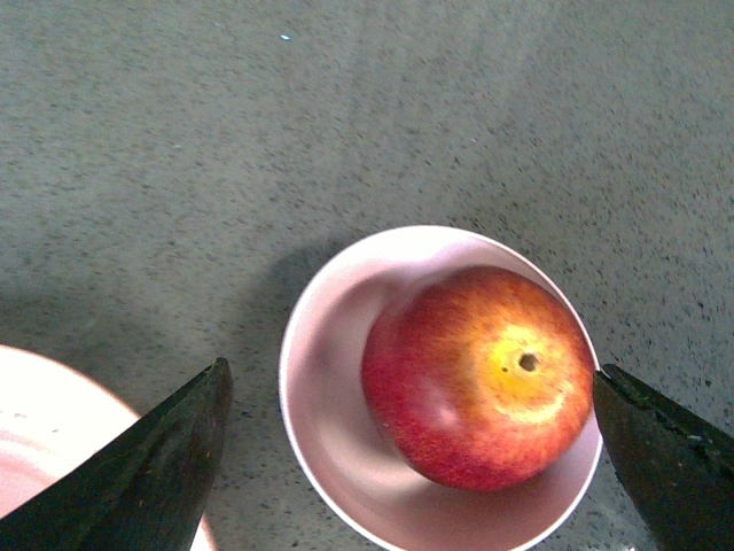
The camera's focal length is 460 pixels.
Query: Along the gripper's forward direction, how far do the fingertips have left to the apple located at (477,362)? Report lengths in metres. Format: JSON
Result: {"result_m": 0.028}
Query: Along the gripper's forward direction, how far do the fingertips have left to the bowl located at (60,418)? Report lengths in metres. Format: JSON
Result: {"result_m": 0.038}
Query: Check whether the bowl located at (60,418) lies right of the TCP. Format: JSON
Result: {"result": false}
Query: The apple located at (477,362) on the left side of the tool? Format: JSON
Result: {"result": false}
